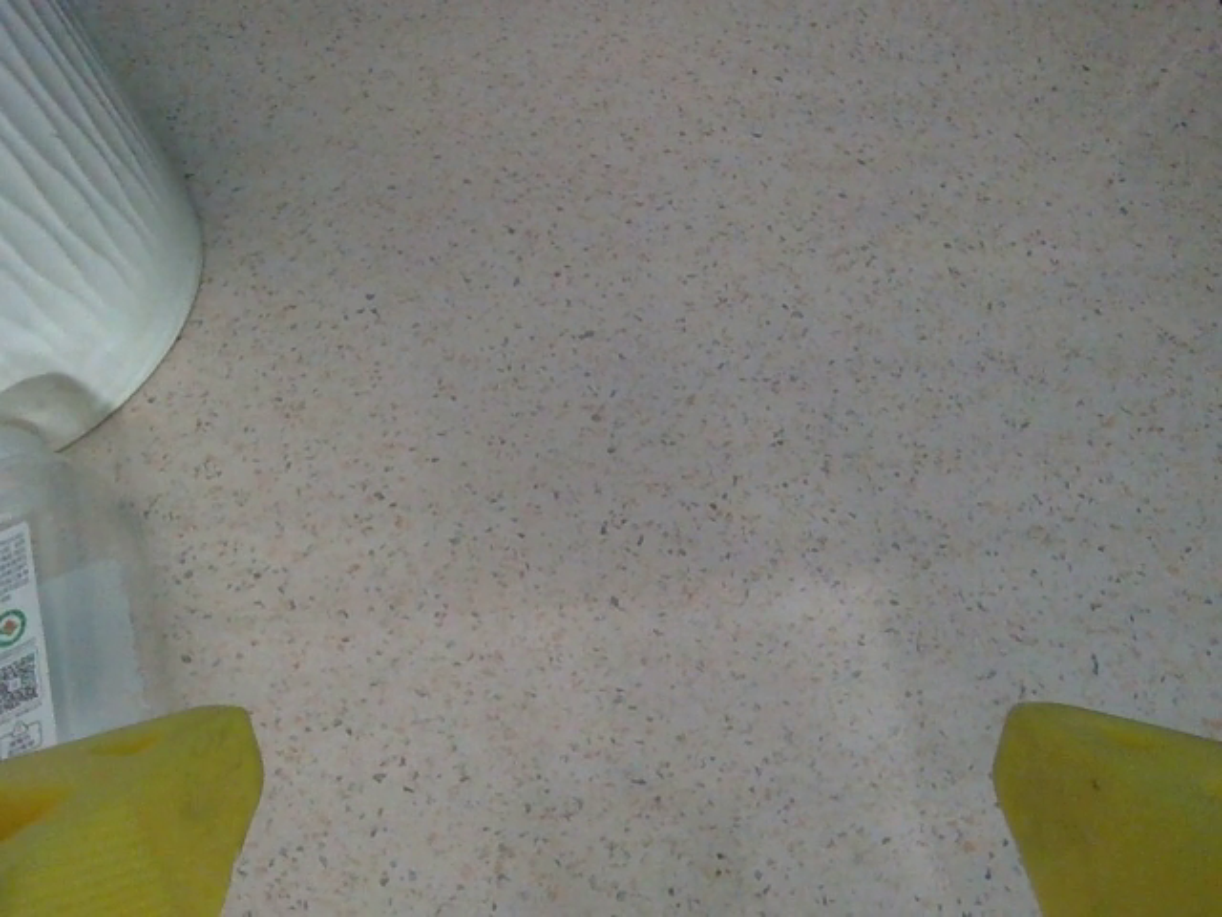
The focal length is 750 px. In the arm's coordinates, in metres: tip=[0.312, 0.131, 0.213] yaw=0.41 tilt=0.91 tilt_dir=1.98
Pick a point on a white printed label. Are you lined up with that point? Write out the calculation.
White printed label: pixel (27, 715)
Where the gripper would land if it went straight down: (624, 796)
Error right in the picture ≈ -0.192 m
Error up in the picture ≈ 0.022 m
Picture right, in the arm's axes = (cos(yaw), sin(yaw)) = (cos(0.41), sin(0.41)) = (0.917, 0.399)
Picture up, in the arm's axes = (-sin(yaw), cos(yaw)) = (-0.399, 0.917)
Move = error right × picture right + error up × picture up = -0.192 × (0.917, 0.399) + 0.022 × (-0.399, 0.917) = (-0.185, -0.056) m
New position = tip + move = (0.312, 0.131) + (-0.185, -0.056) = (0.127, 0.075) m
Distance to move = √((-0.185)² + (-0.056)²) = 0.193 m
Lined up (within 0.02 m)? 0.193 ≥ 0.02, so no
